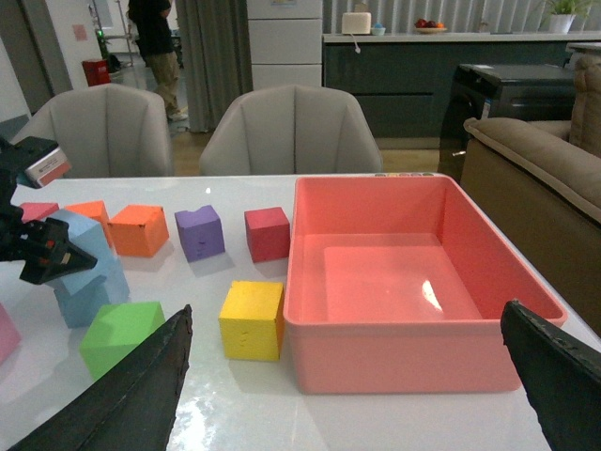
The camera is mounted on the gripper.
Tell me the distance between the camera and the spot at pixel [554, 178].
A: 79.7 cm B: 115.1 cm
B: 115.1 cm
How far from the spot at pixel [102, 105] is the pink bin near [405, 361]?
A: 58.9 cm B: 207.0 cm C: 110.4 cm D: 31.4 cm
C: 110.4 cm
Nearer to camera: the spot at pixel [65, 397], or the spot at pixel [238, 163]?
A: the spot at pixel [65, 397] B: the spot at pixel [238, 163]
A: the spot at pixel [65, 397]
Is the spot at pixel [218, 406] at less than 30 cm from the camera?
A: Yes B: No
B: No
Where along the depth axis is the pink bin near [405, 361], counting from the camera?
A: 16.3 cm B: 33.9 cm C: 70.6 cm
B: 33.9 cm
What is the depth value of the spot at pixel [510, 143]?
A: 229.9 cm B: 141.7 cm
B: 141.7 cm
